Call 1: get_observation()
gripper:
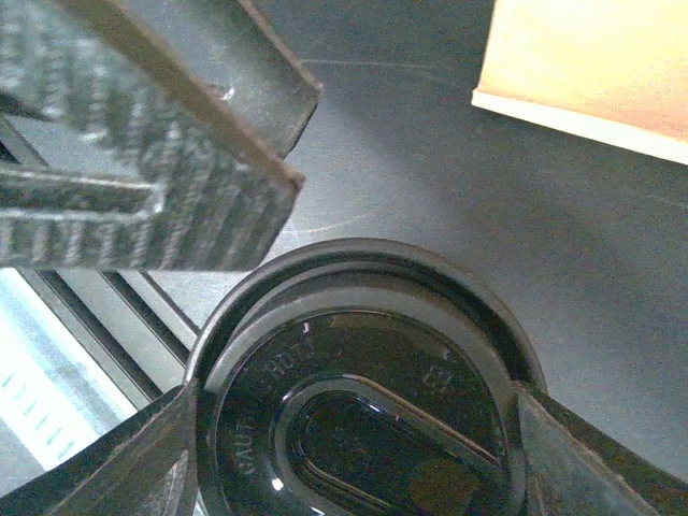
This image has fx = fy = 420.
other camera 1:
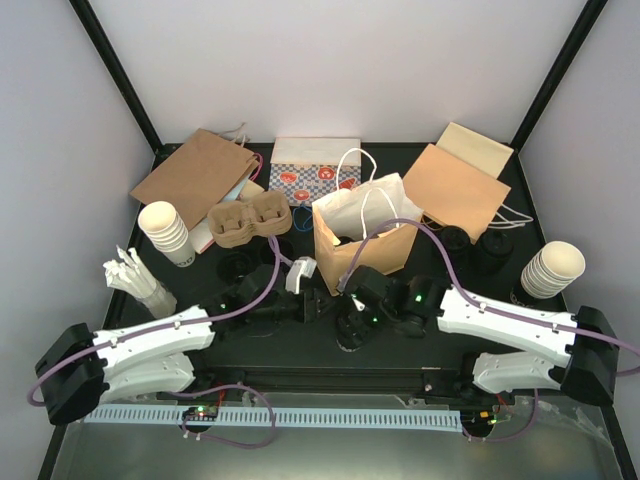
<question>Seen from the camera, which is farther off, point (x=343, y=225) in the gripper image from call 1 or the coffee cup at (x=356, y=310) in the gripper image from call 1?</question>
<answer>point (x=343, y=225) in the gripper image from call 1</answer>
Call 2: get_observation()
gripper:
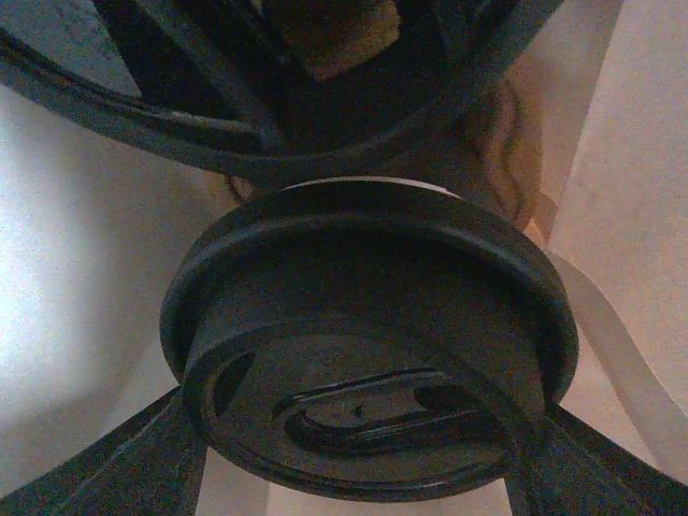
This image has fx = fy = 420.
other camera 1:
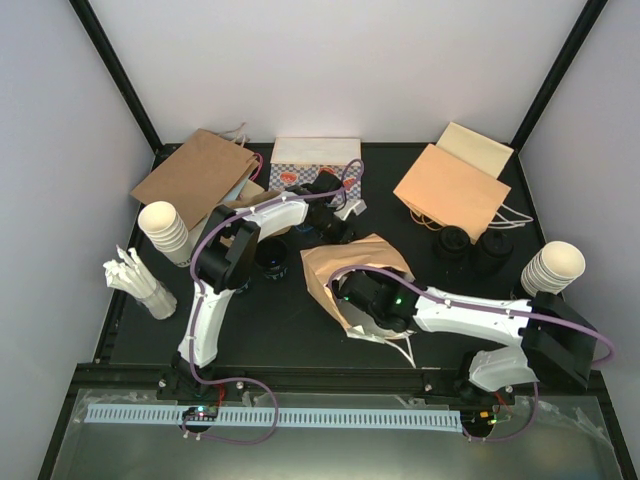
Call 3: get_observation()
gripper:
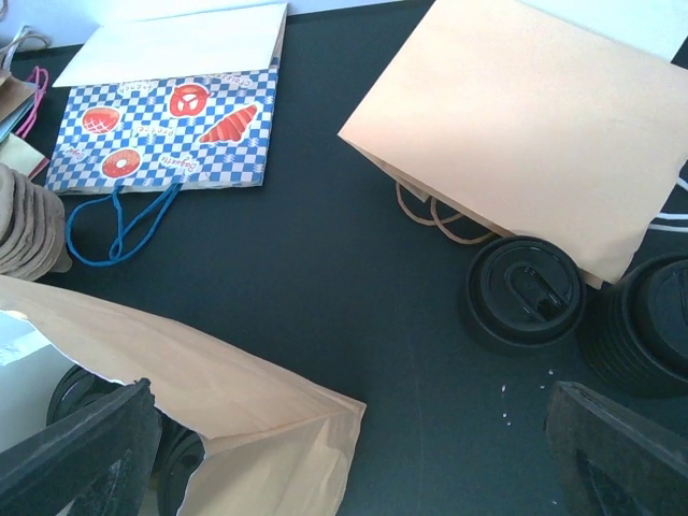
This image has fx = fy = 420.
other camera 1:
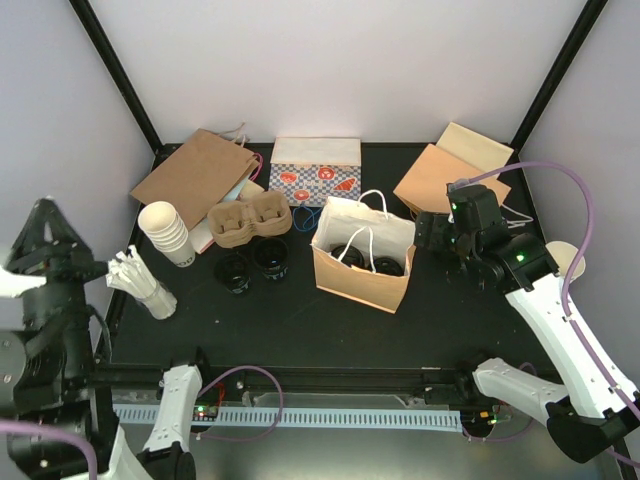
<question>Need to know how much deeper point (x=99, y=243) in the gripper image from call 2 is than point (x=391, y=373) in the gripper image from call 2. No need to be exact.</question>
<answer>44 mm</answer>
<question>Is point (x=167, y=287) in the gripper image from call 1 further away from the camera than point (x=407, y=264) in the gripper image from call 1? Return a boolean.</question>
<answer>true</answer>
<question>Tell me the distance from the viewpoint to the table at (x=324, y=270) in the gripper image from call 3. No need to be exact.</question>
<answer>407 mm</answer>
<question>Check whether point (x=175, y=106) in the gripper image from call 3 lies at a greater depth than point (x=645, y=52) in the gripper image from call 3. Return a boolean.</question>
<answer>true</answer>
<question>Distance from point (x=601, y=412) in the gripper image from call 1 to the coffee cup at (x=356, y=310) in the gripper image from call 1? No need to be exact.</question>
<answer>167 mm</answer>
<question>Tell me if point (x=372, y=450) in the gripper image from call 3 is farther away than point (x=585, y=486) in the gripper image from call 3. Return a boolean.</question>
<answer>true</answer>
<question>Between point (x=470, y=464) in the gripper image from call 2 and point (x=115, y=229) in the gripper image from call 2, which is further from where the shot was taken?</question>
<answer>point (x=115, y=229) in the gripper image from call 2</answer>
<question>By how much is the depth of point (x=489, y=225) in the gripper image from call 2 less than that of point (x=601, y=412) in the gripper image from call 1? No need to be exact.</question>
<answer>114 mm</answer>
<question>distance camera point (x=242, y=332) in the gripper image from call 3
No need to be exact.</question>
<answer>397 mm</answer>
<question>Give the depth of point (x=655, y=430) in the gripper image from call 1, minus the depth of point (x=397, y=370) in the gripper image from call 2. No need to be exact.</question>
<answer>103 mm</answer>
